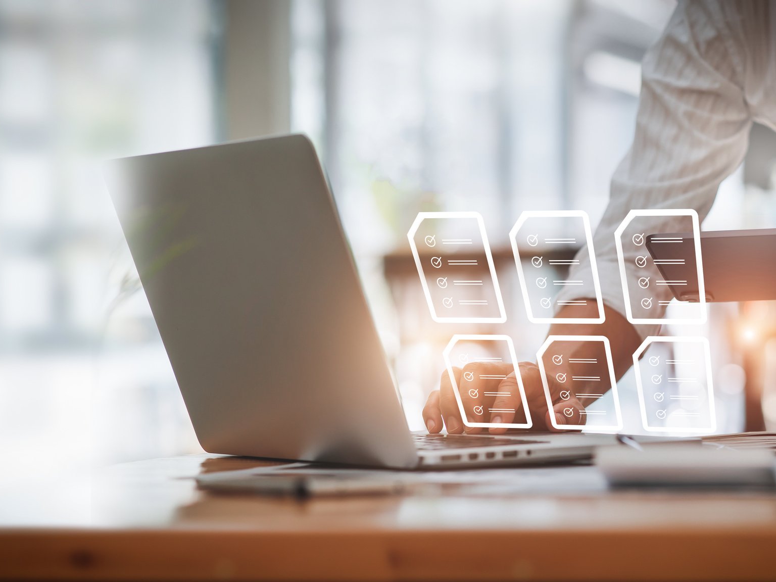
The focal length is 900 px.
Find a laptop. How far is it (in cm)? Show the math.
Position in the image: (278, 315)
Opposite edges: (129, 159), (422, 468)
Span in the image = √((422 − 129)² + (468 − 159)²) = 426 px
True span ≈ 35.9 cm
Distance = focal length × true span ÷ span in the image = 900 × 35.9 ÷ 426 = 75.8 cm
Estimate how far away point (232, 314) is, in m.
0.781
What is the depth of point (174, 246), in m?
0.790
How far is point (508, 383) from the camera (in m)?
1.063
